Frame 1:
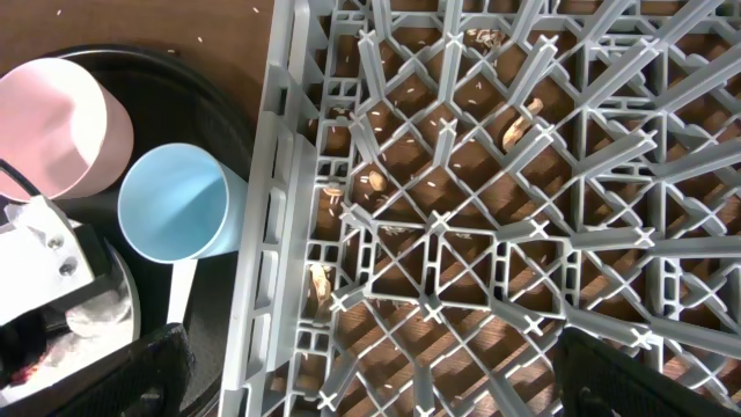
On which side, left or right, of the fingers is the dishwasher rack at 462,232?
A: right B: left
A
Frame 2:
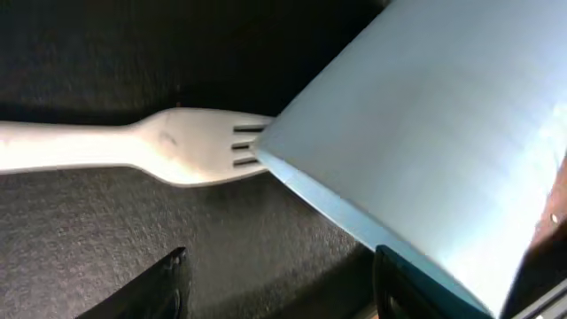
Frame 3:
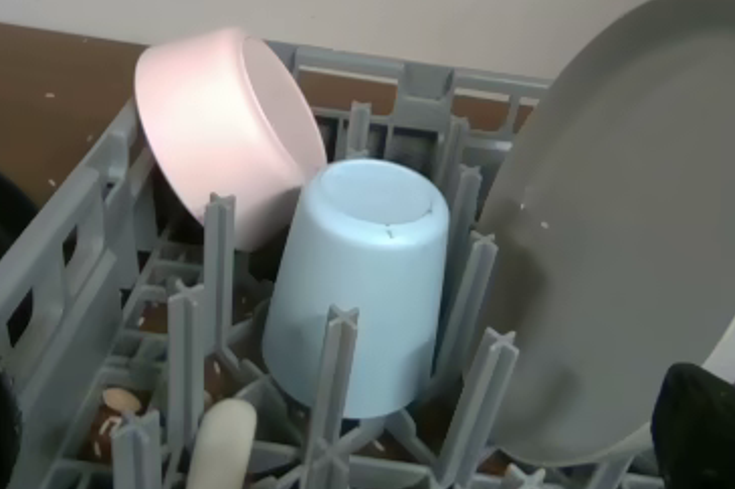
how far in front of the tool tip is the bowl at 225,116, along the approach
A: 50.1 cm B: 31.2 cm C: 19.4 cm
C
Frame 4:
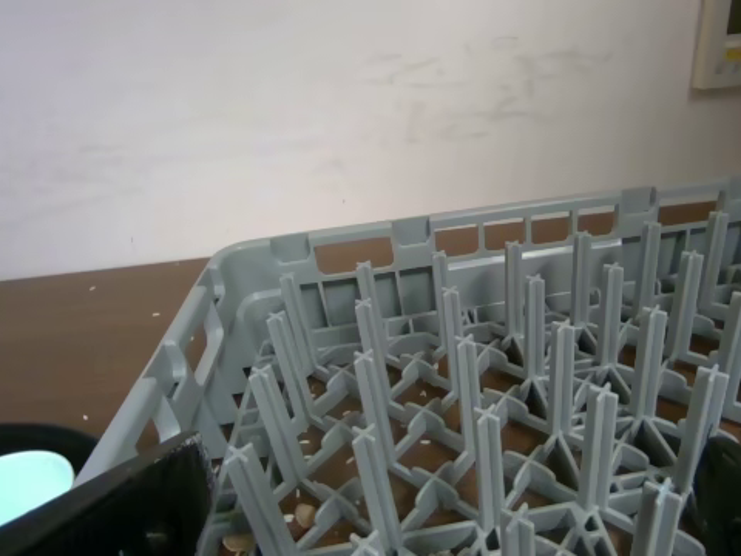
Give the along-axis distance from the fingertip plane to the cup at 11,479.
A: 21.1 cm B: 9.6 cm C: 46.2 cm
B
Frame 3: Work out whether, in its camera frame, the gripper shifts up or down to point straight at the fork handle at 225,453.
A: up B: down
B
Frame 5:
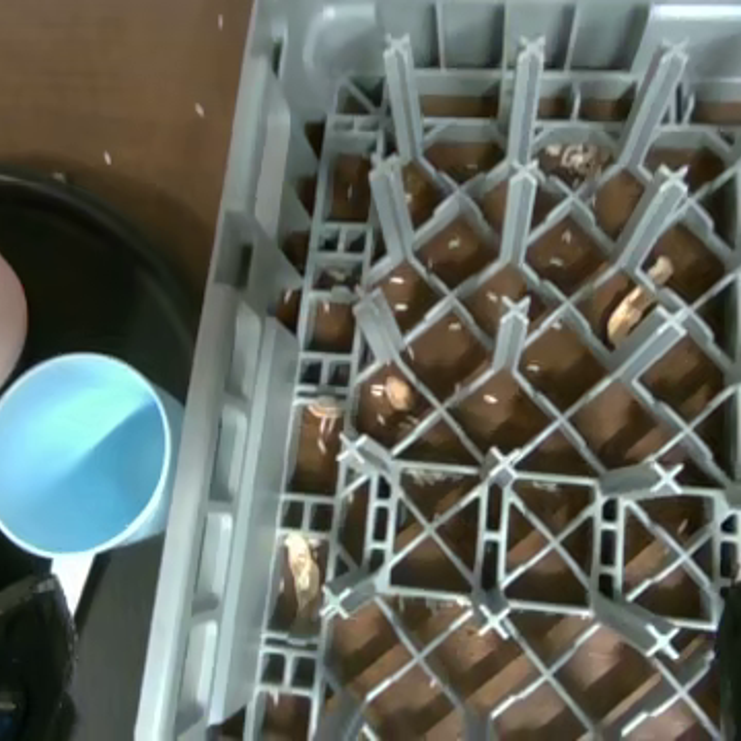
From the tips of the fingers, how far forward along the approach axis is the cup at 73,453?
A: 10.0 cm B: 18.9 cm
B
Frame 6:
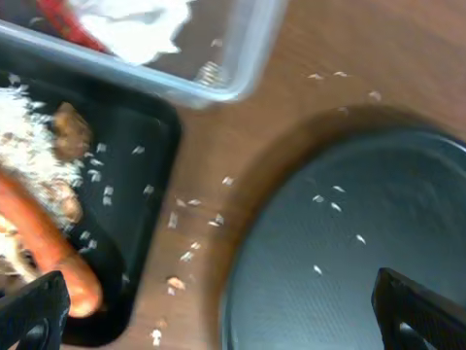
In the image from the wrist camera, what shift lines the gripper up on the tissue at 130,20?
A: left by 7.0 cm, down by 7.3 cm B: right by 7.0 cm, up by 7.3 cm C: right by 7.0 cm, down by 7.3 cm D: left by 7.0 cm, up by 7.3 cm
D
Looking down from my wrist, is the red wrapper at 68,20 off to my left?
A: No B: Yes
B
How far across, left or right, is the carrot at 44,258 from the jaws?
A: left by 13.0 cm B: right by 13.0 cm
A
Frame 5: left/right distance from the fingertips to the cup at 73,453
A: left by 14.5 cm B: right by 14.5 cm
A
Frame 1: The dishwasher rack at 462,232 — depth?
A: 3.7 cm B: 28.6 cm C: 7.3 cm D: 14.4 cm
B
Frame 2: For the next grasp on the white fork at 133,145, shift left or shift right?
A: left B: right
A
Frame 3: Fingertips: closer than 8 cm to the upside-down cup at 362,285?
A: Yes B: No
B
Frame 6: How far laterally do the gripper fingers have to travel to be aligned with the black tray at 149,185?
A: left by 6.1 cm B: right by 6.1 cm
A
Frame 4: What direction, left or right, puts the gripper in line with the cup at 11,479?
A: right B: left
B
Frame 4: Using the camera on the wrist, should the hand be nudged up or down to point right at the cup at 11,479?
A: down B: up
A
